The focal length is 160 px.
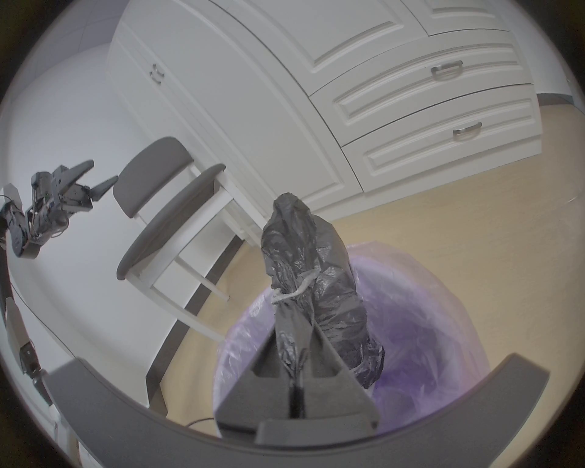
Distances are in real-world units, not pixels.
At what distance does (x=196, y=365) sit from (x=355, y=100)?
112.9 cm

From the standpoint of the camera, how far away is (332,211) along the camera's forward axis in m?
0.652

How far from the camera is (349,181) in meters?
0.525

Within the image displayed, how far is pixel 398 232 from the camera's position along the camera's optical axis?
0.420 m

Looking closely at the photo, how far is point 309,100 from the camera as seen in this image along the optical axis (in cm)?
38.2

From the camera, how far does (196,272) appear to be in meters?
0.674

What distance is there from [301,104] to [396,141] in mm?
306

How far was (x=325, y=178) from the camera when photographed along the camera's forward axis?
0.550 metres

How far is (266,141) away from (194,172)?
36.8cm

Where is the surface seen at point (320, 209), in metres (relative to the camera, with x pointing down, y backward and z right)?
(-0.105, -0.664, 0.123)

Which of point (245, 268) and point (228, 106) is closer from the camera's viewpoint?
point (228, 106)

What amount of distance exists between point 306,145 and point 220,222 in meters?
0.921

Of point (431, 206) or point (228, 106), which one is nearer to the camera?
point (431, 206)

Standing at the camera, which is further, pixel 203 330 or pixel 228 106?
pixel 228 106

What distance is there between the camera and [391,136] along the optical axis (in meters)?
0.371

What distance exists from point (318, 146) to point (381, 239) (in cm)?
35.9

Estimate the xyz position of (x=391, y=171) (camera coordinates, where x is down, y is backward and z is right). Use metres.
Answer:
(-0.202, -0.445, 0.326)

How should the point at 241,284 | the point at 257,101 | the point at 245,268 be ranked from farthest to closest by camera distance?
1. the point at 245,268
2. the point at 241,284
3. the point at 257,101

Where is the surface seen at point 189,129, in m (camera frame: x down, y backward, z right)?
(-0.473, -0.554, -0.461)

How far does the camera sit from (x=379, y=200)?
0.540 meters

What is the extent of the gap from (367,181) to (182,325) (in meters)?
1.223

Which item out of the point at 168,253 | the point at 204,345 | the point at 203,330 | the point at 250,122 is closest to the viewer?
the point at 168,253

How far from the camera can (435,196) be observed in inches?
15.72
